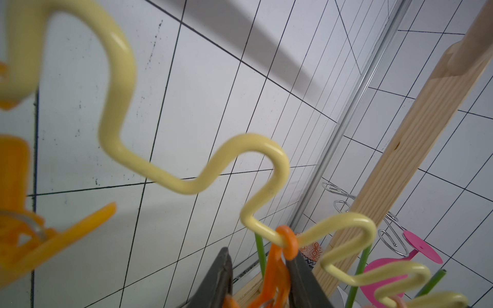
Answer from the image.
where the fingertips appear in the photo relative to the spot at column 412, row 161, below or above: below
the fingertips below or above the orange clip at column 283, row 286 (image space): above
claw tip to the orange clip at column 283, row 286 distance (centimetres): 2.1
